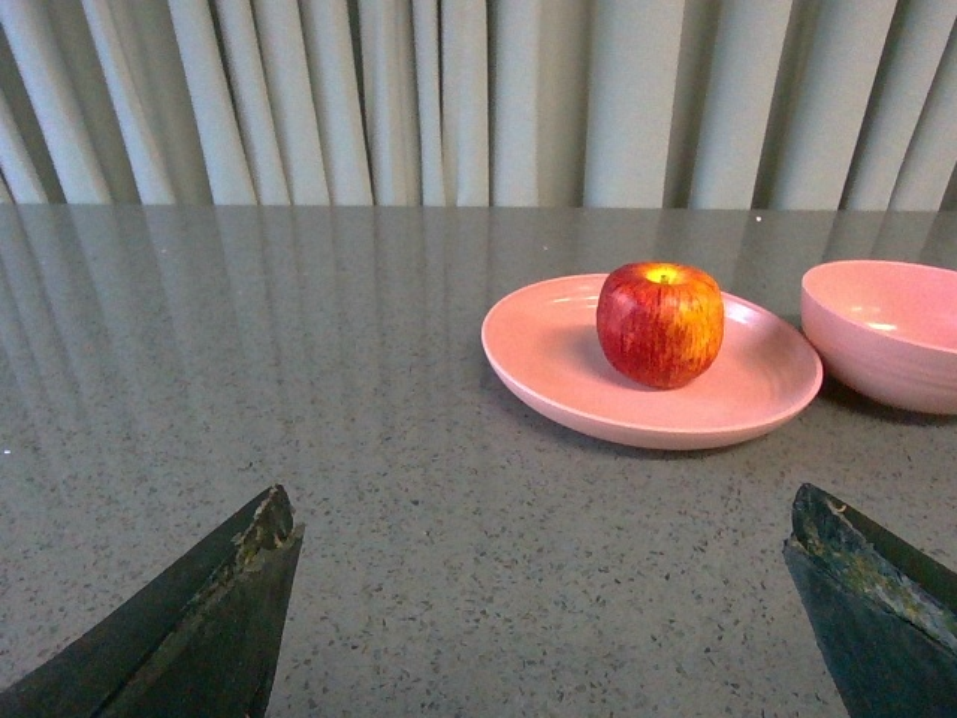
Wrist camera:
How wide do my fingers need to spread to hold the apple at <658, 323> (centimeters)? Answer: Around 6.7 centimetres
Pick the nearer of the plate at <554, 352> and the apple at <658, 323>. Answer: The apple
In three-dimensional space, how far apart are the plate at <554, 352> and the apple at <658, 323> (centimeters)? Answer: Around 8.5 centimetres
